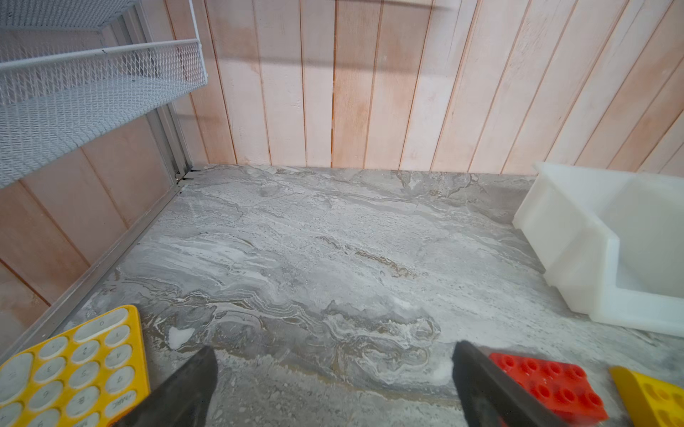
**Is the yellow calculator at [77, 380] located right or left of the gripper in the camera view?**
Left

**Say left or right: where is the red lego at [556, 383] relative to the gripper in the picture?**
Right

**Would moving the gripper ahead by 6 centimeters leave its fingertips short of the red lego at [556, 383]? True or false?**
False

